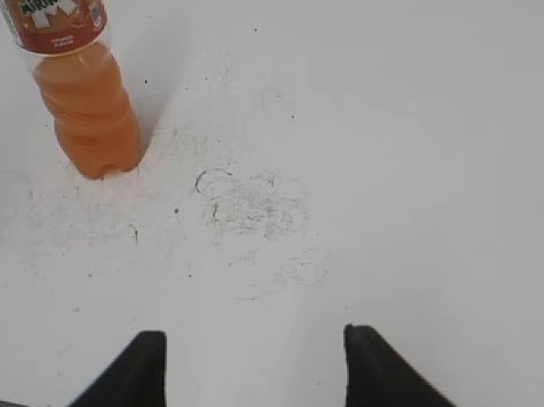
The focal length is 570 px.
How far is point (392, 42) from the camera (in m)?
0.514
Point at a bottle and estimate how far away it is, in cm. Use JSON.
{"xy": [64, 34], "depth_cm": 31.5}
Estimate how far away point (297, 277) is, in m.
0.381
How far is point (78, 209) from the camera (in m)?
0.421
